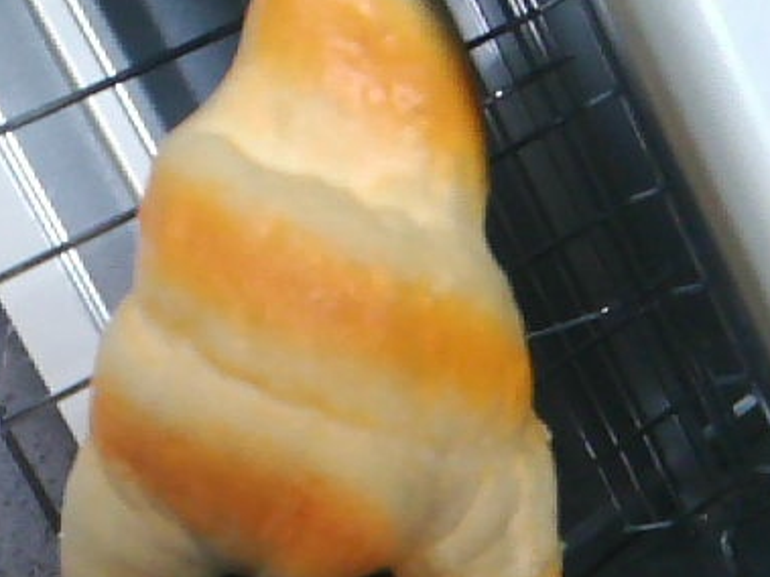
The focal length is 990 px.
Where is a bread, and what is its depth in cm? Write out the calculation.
Position in the image: (315, 421)
Endpoints: (95, 370), (520, 325)
Span in pixels = √((520 − 95)² + (370 − 325)²) = 427 px
Real span ≈ 5.2 cm
Depth = focal length × real span / span in pixels = 990 × 5.2 / 427 = 12.1 cm
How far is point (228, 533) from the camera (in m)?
0.113
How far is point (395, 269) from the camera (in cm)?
11.5
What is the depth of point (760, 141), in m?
0.086
